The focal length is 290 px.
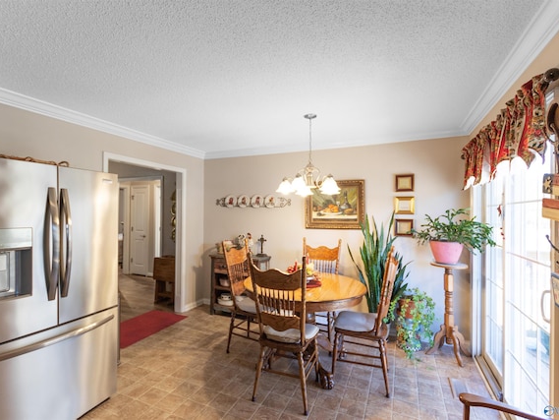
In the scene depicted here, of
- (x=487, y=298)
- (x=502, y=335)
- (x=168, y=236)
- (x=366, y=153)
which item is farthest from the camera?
(x=168, y=236)

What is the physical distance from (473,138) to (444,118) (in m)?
0.34

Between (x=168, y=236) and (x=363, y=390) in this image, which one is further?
(x=168, y=236)

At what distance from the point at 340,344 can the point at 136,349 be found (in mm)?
2110

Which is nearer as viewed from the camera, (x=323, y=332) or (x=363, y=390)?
(x=363, y=390)

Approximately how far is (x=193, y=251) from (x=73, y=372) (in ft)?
8.03

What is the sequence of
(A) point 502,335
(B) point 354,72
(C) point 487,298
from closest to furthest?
1. (B) point 354,72
2. (A) point 502,335
3. (C) point 487,298

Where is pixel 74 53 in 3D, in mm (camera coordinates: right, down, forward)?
(-1208, -917, 1640)

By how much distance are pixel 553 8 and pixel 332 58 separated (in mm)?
974

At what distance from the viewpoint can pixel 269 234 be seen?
13.4 ft

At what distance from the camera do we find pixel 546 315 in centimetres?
167

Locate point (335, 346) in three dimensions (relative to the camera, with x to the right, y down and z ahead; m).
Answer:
(0.48, 1.19, 2.51)

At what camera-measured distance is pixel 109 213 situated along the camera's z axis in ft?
7.03

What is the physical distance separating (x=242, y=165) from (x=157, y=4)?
119 inches

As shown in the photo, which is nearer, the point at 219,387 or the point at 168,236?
the point at 219,387

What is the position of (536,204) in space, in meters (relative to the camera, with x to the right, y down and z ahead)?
(1.56, -0.04, 1.81)

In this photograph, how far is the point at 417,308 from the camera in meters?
2.94

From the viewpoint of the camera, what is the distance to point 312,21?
1.39 m

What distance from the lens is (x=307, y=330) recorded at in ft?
7.44

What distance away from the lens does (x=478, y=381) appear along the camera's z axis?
252 cm

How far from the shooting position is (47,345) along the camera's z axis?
1734mm

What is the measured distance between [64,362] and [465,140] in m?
4.06

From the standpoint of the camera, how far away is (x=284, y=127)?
3.11 m
